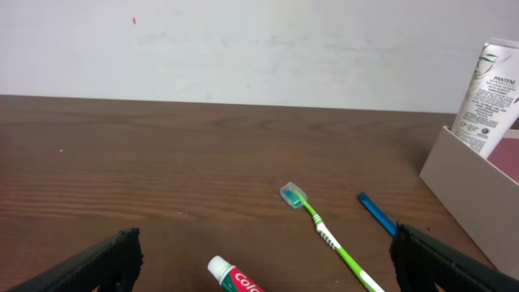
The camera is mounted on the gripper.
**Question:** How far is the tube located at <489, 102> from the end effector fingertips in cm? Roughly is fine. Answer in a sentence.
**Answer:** I'd put it at 37 cm.

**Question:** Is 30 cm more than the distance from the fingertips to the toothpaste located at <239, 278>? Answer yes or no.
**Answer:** yes

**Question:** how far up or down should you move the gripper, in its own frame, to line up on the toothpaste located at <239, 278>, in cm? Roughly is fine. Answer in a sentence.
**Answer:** Shift 13 cm down.

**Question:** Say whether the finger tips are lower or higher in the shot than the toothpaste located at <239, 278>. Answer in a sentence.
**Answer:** In the shot, the finger tips appear higher than the toothpaste located at <239, 278>.

